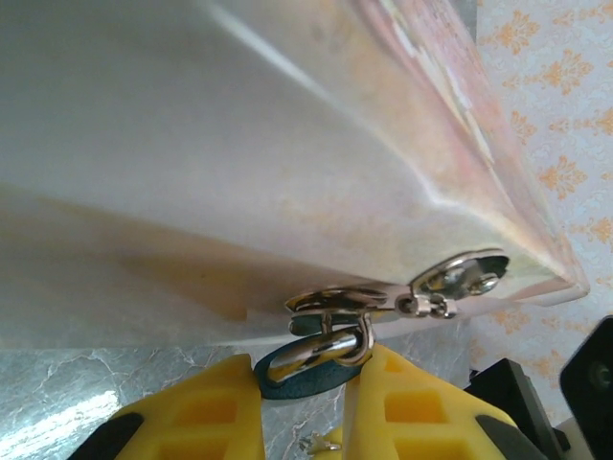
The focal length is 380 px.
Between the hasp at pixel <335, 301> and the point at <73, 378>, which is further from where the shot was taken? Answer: point at <73, 378>
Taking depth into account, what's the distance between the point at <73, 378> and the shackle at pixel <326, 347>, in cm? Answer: 13.0
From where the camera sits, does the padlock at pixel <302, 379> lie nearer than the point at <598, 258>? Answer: Yep.
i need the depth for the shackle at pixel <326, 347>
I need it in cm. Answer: 7.0
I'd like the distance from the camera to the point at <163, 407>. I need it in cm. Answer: 6.5
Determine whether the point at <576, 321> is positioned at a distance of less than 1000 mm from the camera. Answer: Yep.
